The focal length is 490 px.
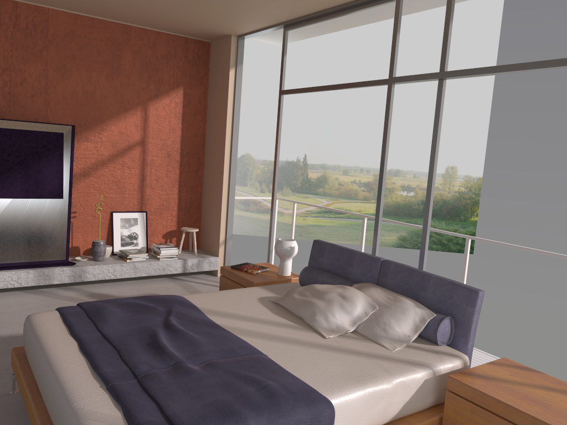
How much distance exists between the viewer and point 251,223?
23709mm

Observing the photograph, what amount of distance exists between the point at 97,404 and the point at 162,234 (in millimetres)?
4659

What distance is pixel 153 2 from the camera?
5.08 meters

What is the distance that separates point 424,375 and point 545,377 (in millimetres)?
687

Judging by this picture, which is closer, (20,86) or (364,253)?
(364,253)

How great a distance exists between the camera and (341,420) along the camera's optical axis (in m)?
2.39

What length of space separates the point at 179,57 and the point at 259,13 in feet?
5.58

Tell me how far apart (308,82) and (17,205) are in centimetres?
1894

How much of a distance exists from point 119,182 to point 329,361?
438 centimetres

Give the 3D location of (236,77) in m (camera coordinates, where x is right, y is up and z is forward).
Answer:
(-0.60, 1.74, 6.33)

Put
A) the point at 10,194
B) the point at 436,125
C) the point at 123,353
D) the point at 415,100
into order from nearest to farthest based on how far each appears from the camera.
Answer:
1. the point at 123,353
2. the point at 436,125
3. the point at 10,194
4. the point at 415,100

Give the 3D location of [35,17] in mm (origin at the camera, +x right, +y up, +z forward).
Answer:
(-2763, 2172, 5463)

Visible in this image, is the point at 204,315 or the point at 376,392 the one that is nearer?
the point at 376,392

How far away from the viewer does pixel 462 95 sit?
2232cm

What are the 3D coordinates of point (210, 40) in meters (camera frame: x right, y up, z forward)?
(-0.99, 2.33, 6.64)

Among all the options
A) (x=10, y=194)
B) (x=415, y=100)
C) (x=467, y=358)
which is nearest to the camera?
(x=467, y=358)

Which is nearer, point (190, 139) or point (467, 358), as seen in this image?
point (467, 358)

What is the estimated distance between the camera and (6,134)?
5112 mm

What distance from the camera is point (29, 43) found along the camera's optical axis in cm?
546

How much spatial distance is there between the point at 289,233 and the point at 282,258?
62.5 ft

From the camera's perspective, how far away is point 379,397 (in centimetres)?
253

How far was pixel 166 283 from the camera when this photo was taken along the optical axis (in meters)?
6.14

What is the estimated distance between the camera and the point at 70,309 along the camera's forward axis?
3.26 metres
